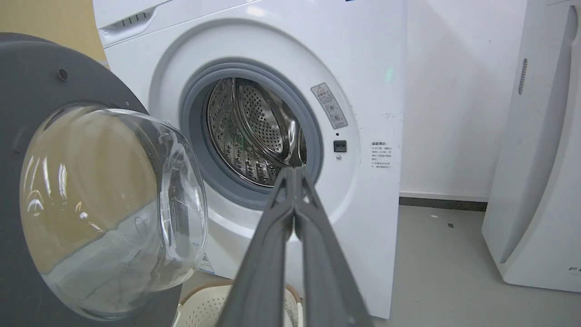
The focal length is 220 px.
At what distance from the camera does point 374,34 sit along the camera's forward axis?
29.2cm

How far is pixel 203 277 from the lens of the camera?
765 mm

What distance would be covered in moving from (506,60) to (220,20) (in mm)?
779

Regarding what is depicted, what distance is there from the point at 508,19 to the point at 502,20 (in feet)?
0.05

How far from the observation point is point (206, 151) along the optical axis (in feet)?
1.91

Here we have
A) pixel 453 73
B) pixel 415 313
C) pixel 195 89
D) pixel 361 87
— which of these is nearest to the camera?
pixel 361 87

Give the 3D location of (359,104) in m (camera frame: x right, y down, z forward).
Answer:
(0.104, -0.086, 0.336)

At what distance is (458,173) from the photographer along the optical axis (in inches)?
31.47

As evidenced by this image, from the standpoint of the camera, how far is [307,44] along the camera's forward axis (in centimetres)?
32.6

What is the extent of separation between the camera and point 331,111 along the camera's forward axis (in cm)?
37.5

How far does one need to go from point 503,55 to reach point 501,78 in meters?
0.06

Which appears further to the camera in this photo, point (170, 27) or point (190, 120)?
point (190, 120)

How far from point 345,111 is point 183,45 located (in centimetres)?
33.6

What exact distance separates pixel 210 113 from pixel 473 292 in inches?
33.43

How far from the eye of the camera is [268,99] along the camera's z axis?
0.76 meters

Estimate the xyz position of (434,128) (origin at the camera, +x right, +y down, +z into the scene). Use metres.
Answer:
(0.497, -0.114, 0.761)

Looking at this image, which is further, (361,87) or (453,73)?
(453,73)

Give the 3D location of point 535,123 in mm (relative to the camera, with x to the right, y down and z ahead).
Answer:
(511, -78, 441)

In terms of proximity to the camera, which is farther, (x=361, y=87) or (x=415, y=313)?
(x=415, y=313)

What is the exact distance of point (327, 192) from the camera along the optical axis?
0.45 m

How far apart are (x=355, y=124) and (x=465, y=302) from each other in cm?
59.6

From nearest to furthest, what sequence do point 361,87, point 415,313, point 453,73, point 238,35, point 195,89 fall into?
point 361,87
point 238,35
point 195,89
point 415,313
point 453,73

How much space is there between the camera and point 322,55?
1.066ft
